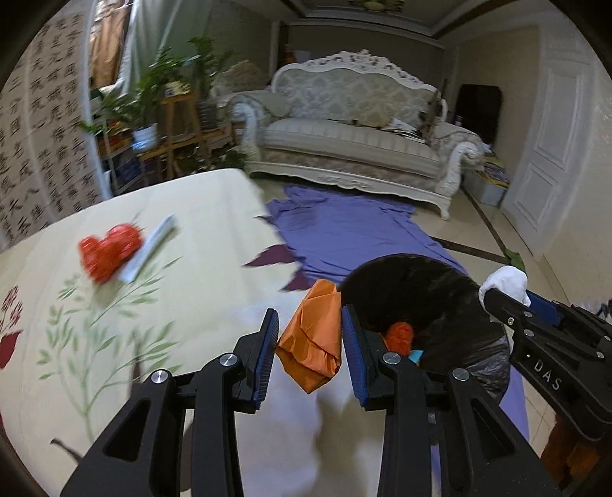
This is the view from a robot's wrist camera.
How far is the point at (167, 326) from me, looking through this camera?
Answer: Its depth is about 15.3 centimetres.
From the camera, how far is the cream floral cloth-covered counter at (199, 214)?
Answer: Roughly 26.7 centimetres.
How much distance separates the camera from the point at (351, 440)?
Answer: Its depth is about 10.7 centimetres.
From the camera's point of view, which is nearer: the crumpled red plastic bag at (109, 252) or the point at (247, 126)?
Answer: The crumpled red plastic bag at (109, 252) is closer to the camera.
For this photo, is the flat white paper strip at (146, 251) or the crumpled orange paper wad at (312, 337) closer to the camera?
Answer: The crumpled orange paper wad, I think.
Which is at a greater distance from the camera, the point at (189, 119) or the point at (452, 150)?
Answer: That's the point at (452, 150).
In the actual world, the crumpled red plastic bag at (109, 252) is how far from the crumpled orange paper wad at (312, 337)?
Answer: Around 21.5 centimetres.
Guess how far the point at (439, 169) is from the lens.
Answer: Approximately 135.0 centimetres.
